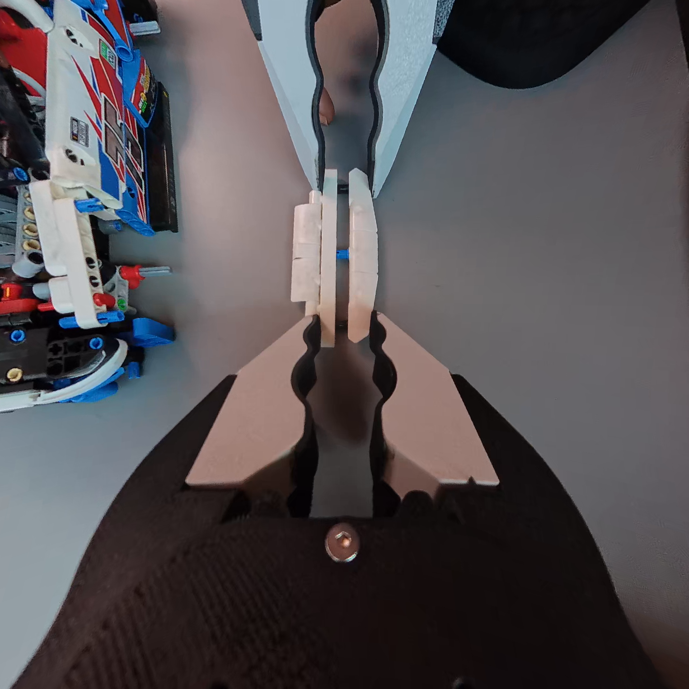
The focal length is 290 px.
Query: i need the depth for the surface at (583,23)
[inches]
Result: Estimated at 6.6in.
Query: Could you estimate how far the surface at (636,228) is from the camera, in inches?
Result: Somewhere near 6.5in.
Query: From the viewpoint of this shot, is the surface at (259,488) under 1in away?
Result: No.
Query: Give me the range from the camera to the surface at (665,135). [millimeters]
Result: I'd say 175mm.
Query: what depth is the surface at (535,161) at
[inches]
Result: Depth: 6.8in.
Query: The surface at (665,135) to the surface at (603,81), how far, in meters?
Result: Just about 0.051m.
